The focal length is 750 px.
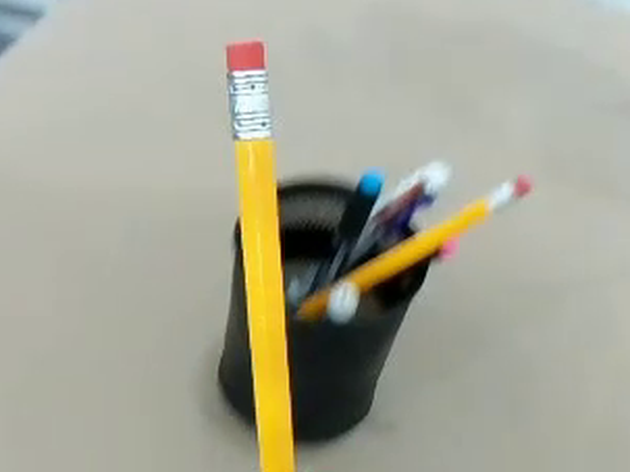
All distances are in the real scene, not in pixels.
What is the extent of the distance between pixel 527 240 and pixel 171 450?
269mm

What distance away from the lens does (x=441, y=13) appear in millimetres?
675

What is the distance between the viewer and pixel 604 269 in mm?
476

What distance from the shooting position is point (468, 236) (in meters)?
0.474

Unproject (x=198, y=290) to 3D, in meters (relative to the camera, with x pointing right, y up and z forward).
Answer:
(-0.064, -0.029, 0.409)

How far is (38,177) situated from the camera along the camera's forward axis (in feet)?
1.476

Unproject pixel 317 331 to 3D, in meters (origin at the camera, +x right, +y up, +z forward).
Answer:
(0.001, -0.037, 0.294)

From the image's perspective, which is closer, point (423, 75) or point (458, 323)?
point (458, 323)

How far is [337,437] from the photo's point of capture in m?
0.358

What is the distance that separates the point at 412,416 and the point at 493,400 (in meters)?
0.049

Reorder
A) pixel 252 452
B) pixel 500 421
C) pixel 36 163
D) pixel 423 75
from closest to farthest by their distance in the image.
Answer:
1. pixel 252 452
2. pixel 500 421
3. pixel 36 163
4. pixel 423 75

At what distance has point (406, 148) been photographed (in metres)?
0.524

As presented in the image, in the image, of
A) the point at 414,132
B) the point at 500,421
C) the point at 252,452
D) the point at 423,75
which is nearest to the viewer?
the point at 252,452

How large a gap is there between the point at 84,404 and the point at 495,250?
267mm

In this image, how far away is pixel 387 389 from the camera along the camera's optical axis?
15.10 inches

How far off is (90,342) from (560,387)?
258 millimetres

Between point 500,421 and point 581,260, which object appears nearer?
point 500,421

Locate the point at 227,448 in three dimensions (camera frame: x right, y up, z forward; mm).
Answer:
(-41, -100, 345)

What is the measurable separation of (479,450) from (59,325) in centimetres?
22.8

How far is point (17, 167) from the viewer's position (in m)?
0.454

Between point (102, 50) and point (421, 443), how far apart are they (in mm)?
379

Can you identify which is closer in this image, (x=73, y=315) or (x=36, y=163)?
(x=73, y=315)

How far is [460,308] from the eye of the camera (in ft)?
1.411
